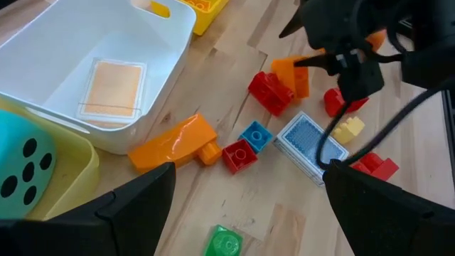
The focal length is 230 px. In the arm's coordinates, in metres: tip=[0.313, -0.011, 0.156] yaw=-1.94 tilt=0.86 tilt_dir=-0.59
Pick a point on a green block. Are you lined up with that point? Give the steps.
Green block: pixel (227, 241)
Where the gripper would land if lowered straight down: (201, 216)
Error right in the picture ≈ 0.021 m
Error up in the picture ≈ -0.026 m
Picture right, in the arm's axes = (cos(yaw), sin(yaw)) = (cos(-1.94), sin(-1.94)) = (-0.361, -0.933)
Picture up, in the arm's axes = (-sin(yaw), cos(yaw)) = (0.933, -0.361)
Move = error right × picture right + error up × picture up = 0.021 × (-0.361, -0.933) + (-0.026) × (0.933, -0.361) = (-0.032, -0.010) m
Goal = tip + move = (0.313, -0.011) + (-0.032, -0.010) = (0.281, -0.021) m
Length of the move = √((-0.032)² + (-0.010)²) = 0.034 m
Lined up (within 0.02 m)? 0.034 ≥ 0.02, so no
